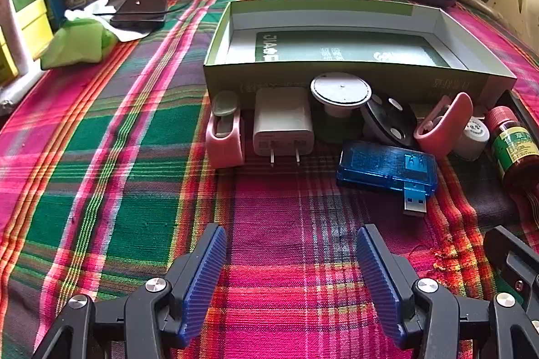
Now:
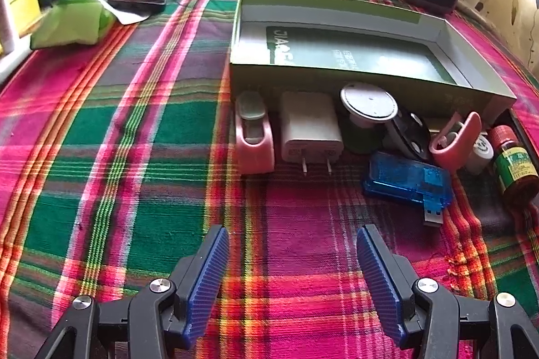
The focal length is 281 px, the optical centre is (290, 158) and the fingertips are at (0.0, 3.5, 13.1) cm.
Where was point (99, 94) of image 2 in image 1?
[99, 106]
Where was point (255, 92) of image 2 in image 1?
[231, 91]
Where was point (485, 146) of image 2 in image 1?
[479, 129]
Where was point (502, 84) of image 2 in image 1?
[502, 67]
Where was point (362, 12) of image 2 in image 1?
[353, 10]
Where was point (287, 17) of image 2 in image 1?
[277, 22]
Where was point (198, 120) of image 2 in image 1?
[182, 123]
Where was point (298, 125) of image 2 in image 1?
[268, 118]
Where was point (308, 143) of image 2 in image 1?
[277, 134]
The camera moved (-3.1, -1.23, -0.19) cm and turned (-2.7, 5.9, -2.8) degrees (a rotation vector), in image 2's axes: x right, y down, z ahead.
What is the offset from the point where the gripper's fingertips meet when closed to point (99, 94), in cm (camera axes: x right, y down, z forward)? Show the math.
Same point in image 1: (99, 106)
Lens distortion: too large to triangulate
Depth ≈ 18.0 cm
Right of the camera ≈ -15.0 cm
Down from the camera ≈ -5.0 cm
Offset = (right, down, depth) - fingertips = (-15.0, -5.0, 18.0) - (0.0, 3.5, 13.1) = (-15.0, -8.5, 4.9) cm
Between the fingers? no
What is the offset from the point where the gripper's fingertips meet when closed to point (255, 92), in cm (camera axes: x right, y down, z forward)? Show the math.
Same point in image 1: (231, 91)
Lens distortion: small
With the camera's turn undone = (231, 91) rotated by (2.7, -5.9, 2.8) degrees = (203, 71)
Disparity in x = 203 - 255 = -52 px
Pixels from centre = 203 - 290 = -87 px
Depth = (focal length · move right - pixels from centre · move ahead) / disparity = (281 · (-3.1) - (-87) · (-0.19)) / (-52) = (-871.1 - 16.53) / (-52) = -887.63 / (-52) = 17.1 cm
Right of the camera = (x - centre x) · depth / focal length = (255 - 290) · 17.1 / 281 = -2.1 cm
Down from the camera = (y - centre y) · depth / focal length = (92 - 158) · 17.1 / 281 = -4.0 cm
Offset = (right, down, depth) - fingertips = (-2.1, -4.0, 17.1) - (0.0, 3.5, 13.1) = (-2.1, -7.5, 4.0) cm
Between the fingers? no
